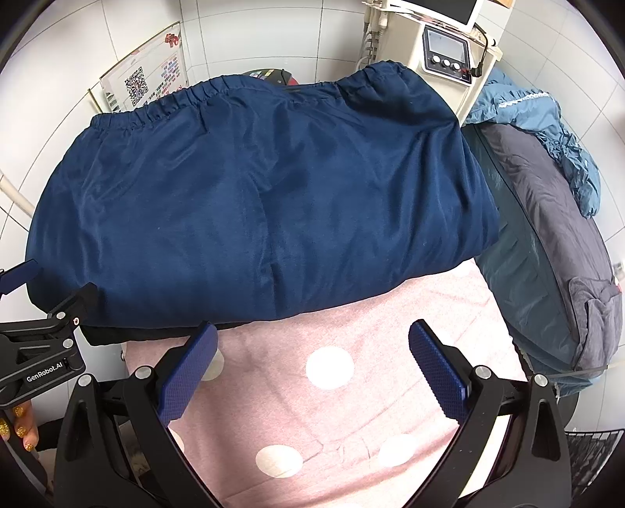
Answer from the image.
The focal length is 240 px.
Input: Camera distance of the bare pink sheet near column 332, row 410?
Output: 31.8 cm
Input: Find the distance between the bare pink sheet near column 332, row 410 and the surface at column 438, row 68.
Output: 90.6 cm
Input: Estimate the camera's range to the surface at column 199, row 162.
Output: 17.5 cm
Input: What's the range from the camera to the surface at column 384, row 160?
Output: 22.3 cm
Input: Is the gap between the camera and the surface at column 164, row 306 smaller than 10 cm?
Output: Nope
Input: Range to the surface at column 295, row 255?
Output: 18.4 cm
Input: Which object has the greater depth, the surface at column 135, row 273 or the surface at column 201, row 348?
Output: The surface at column 135, row 273
